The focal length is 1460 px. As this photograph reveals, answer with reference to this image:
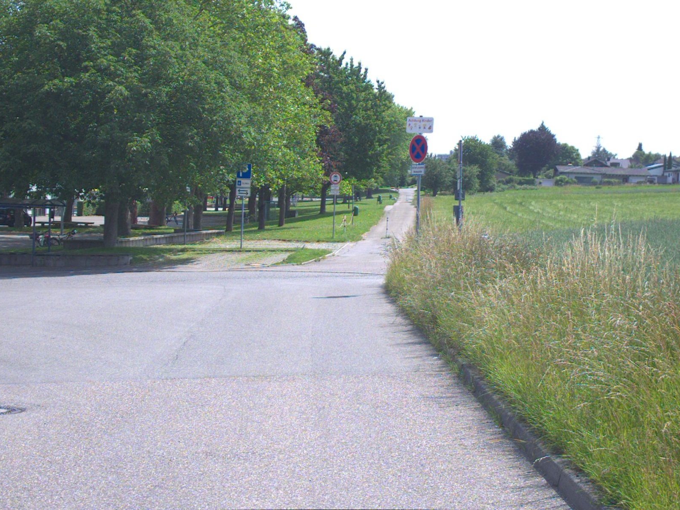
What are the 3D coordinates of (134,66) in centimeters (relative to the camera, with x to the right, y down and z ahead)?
(-707, -645, 5001)

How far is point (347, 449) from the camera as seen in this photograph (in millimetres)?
10165

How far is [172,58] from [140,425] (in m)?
40.2

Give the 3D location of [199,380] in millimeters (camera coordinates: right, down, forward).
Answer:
(-1449, 1281, 14974)

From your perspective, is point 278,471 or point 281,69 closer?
point 278,471

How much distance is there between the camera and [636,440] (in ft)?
24.8

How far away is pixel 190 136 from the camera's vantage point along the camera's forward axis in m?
52.3

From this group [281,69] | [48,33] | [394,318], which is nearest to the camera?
[394,318]

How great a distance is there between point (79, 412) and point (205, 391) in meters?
1.81

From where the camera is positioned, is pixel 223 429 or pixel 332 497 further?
pixel 223 429

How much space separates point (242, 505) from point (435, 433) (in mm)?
3073

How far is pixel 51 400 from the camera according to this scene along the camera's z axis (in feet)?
43.8

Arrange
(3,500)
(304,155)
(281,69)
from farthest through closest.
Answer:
1. (304,155)
2. (281,69)
3. (3,500)

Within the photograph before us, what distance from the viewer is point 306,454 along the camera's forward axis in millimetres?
9958

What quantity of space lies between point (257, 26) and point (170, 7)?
12.4 m

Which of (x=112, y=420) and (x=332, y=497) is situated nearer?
(x=332, y=497)

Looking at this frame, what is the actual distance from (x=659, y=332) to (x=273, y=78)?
57705mm

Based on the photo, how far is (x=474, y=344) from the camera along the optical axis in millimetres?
15167

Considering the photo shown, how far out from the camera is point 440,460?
9.74 meters

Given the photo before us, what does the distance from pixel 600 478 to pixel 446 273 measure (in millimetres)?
12600

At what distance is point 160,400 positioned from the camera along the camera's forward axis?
43.2 feet

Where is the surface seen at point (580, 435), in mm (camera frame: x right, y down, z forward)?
(1458, 1087, 8831)

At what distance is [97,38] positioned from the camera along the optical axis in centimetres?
5121
